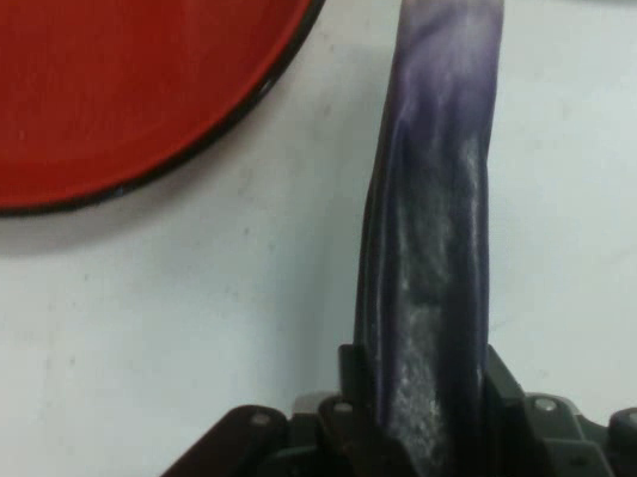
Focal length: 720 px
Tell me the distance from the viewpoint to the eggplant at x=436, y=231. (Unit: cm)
16.9 cm from the camera.
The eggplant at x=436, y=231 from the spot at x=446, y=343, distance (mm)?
Somewhere around 26 mm.
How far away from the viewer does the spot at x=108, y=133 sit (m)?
It's 0.270 m away.
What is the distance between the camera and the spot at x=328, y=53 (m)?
Depth: 0.269 m.
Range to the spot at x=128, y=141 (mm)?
Roughly 268 mm from the viewpoint.
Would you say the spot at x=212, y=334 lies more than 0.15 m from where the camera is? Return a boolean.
true
